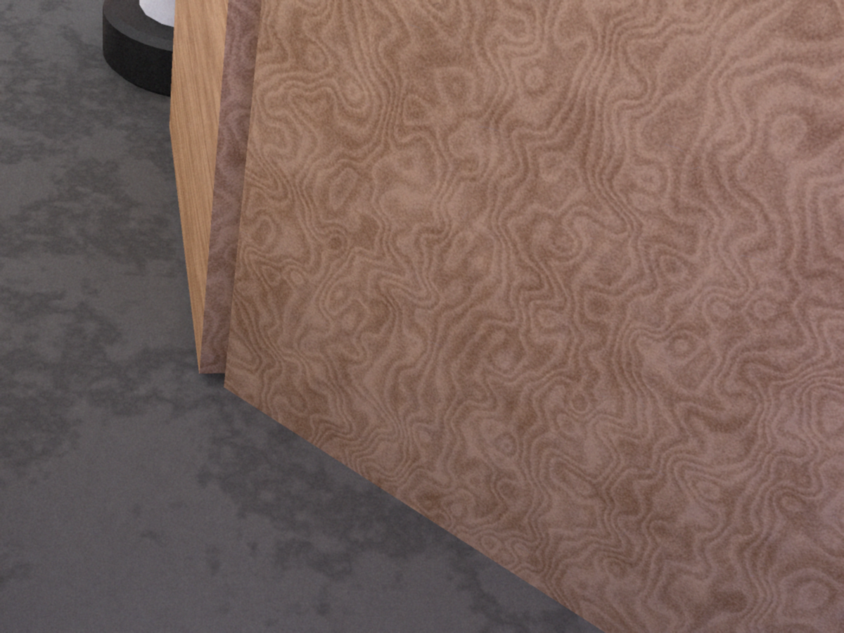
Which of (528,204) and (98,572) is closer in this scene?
(528,204)

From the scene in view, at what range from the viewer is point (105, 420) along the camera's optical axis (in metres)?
0.440

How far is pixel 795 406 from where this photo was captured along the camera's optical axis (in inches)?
12.52

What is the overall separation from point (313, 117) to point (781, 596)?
0.216 m

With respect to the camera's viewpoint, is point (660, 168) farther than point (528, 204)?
No

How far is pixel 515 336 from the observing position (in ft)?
1.195

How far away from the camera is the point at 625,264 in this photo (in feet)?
1.075

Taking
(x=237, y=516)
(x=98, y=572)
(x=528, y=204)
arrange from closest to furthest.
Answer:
(x=528, y=204)
(x=98, y=572)
(x=237, y=516)

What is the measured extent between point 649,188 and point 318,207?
0.410ft

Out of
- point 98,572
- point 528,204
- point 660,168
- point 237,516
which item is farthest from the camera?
point 237,516

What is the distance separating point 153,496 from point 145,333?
3.62 inches

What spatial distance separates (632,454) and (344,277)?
11.8cm

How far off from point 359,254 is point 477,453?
0.083 meters

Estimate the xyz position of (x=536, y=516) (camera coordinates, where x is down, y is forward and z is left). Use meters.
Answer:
(0.071, 0.397, -0.041)

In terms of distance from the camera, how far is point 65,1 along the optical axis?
706 millimetres

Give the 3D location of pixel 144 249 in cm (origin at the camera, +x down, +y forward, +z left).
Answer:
(-3.2, 52.7, 13.2)

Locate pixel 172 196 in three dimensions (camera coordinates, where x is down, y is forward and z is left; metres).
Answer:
(-0.061, 0.564, 0.126)

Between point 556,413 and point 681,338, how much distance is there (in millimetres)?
58

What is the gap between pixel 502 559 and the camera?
16.46 inches

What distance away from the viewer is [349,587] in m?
0.400

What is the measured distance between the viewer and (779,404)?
0.320 meters

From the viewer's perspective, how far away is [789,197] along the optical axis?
29.0 cm

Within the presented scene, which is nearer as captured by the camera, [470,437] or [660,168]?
[660,168]
